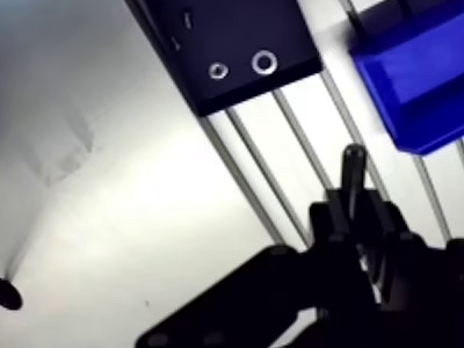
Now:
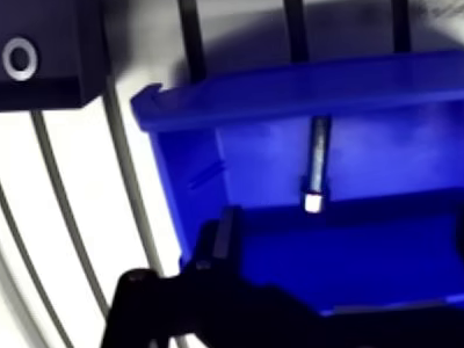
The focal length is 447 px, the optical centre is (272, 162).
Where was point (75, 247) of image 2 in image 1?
[315, 168]
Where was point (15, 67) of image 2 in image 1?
[262, 68]
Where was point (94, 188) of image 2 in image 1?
[323, 123]
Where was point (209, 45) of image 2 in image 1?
[366, 24]
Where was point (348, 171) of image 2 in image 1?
[449, 63]
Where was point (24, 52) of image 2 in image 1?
[267, 57]
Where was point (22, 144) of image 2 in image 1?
[270, 114]
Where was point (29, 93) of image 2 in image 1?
[280, 77]
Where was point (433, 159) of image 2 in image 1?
out of view
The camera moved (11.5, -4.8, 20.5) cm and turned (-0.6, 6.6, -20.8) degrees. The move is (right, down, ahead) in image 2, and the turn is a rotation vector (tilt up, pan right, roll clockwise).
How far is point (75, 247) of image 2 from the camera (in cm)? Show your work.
Match in image 1: (315, 168)
Lens distortion: too large to triangulate
Depth: about 26.6 cm
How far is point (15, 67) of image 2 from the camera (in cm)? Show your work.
Match in image 1: (262, 68)
Lens distortion: too large to triangulate
Depth: about 20.7 cm
